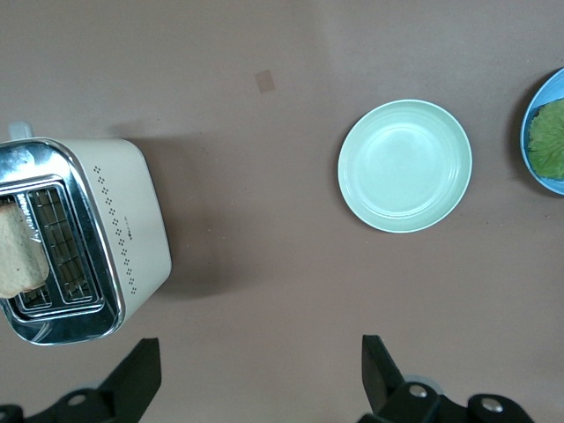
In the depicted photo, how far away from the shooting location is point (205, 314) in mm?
601

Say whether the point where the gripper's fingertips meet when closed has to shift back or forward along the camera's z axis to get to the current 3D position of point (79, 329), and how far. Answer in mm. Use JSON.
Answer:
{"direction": "forward", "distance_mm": 251}

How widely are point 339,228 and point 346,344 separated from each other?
211 mm

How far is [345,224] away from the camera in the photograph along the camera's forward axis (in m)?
0.554

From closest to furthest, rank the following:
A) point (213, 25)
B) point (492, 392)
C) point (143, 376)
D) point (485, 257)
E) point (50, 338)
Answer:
point (143, 376)
point (50, 338)
point (213, 25)
point (485, 257)
point (492, 392)

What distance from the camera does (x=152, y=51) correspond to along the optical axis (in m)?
0.512

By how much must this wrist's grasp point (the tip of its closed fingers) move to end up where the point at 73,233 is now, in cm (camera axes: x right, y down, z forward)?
(-23.2, -4.1, 22.5)

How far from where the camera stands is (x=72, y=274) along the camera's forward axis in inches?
16.31

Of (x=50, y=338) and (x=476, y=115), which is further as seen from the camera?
(x=476, y=115)

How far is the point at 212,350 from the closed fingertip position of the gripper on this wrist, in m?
0.501

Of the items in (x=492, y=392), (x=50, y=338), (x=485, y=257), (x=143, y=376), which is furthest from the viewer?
(x=492, y=392)

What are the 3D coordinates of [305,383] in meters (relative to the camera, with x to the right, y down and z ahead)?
(0.038, 0.308, 0.621)

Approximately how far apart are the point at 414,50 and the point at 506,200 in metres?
0.272

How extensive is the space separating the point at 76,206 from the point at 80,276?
0.094 metres

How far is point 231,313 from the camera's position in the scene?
23.54 inches

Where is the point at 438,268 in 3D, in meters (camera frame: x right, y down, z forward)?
(0.254, 0.088, 0.562)

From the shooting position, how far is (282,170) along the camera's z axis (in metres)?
0.541

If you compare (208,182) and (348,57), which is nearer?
(348,57)

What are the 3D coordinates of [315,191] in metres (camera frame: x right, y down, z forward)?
(0.050, -0.038, 0.545)

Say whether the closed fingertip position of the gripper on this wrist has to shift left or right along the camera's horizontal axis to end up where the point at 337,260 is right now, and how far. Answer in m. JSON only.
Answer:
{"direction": "right", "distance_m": 0.097}

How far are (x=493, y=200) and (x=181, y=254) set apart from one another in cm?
51.2

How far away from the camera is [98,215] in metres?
0.390

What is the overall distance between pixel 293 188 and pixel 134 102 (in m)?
0.281

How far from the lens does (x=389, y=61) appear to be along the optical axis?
1.639 ft

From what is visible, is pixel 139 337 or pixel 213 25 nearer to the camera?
pixel 213 25

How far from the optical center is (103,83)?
525 millimetres

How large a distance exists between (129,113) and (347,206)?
375mm
